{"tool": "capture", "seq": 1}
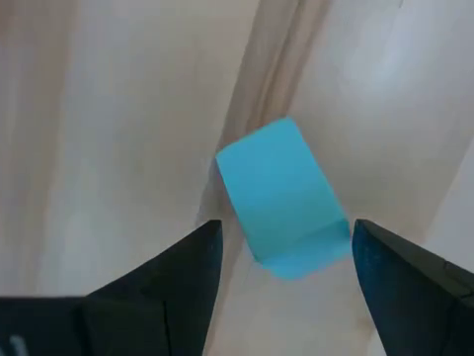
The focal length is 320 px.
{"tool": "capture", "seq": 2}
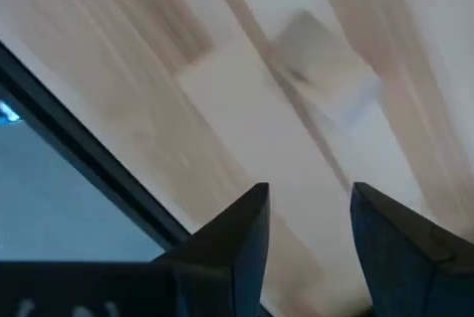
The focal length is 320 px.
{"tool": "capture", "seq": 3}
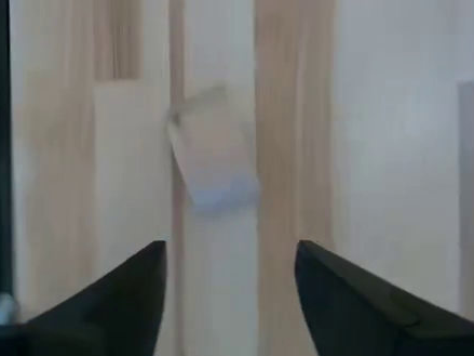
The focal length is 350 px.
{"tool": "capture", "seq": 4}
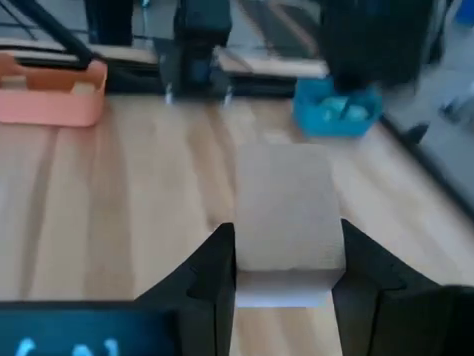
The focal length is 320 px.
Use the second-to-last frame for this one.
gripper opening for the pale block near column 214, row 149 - 3.7 centimeters
